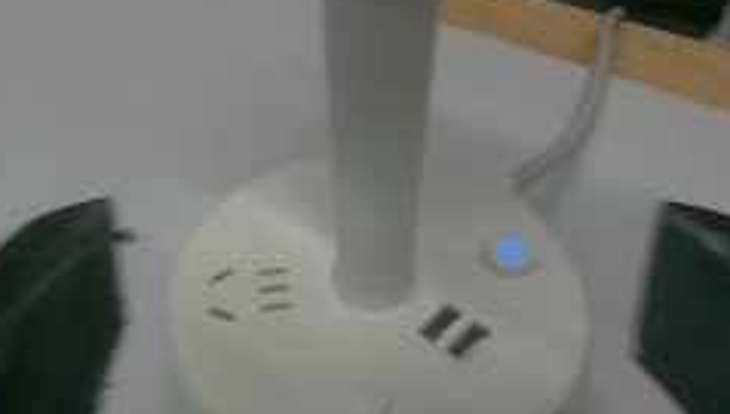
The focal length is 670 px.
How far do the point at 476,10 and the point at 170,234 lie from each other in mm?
254

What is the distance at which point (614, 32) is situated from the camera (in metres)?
0.367

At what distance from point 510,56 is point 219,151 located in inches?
6.07

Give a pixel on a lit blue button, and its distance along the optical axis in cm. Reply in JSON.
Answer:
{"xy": [504, 249], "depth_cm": 19.4}

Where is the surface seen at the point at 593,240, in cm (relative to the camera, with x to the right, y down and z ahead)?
(8.0, 1.2, 24.3)

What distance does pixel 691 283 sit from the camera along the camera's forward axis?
87 mm

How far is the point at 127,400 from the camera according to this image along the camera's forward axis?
0.620ft

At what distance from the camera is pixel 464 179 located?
0.721 ft

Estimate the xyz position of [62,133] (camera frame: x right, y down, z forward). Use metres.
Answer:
(-0.132, -0.032, 0.281)

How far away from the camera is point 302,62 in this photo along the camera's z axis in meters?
0.327

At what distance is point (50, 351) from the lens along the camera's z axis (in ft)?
0.234

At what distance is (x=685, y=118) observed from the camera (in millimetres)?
300

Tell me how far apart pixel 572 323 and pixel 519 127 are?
0.429 feet

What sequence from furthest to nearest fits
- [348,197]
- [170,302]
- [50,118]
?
1. [50,118]
2. [170,302]
3. [348,197]

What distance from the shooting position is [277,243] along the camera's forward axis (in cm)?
19.5

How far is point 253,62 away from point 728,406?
11.03 inches

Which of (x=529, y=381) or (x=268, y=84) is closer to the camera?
(x=529, y=381)

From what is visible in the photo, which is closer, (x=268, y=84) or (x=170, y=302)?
(x=170, y=302)
